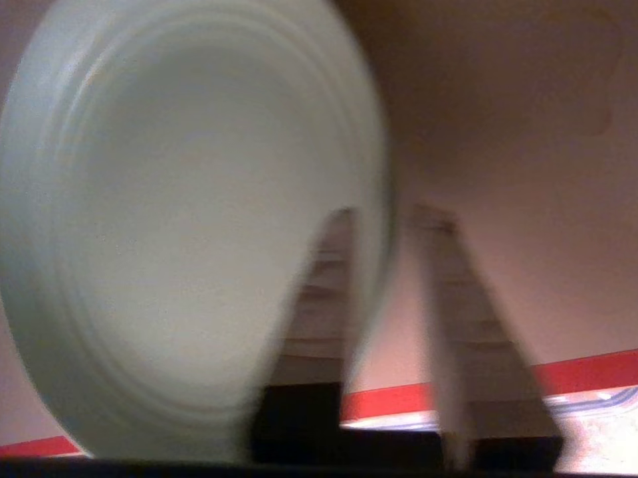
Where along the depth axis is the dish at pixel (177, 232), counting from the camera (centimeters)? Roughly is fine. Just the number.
19
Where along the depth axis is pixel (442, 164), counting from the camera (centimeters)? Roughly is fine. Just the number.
14
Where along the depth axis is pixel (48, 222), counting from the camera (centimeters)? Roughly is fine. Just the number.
22
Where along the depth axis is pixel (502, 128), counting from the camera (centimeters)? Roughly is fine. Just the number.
13
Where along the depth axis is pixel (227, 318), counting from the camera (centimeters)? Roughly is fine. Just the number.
18
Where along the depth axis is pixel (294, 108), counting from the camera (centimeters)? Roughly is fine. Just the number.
16
